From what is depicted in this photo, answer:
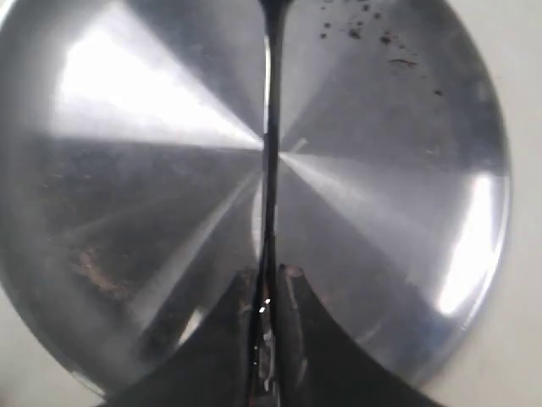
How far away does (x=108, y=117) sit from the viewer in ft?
0.664

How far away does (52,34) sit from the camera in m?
0.197

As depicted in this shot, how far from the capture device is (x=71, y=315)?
187 mm

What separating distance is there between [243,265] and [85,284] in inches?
2.85

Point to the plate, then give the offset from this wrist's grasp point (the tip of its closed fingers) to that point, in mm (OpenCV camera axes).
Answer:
[128, 170], offset (-68, -40, 83)

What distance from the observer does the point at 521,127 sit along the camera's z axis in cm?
27.1

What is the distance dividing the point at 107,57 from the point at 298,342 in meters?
0.177

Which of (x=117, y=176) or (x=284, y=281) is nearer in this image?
(x=284, y=281)

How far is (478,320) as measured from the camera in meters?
0.243

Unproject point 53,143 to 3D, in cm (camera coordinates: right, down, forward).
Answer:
(-10.0, -2.0, 19.6)

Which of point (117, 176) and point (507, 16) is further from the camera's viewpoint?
point (507, 16)

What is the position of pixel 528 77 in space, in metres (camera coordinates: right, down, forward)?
(0.170, -0.072, 0.278)

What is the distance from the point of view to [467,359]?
240 mm

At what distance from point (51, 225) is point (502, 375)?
257 mm

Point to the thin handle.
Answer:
[269, 153]

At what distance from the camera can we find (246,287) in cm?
10.1

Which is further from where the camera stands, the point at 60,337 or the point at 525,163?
the point at 525,163

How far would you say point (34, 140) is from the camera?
193mm

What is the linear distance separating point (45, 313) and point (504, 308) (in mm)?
247
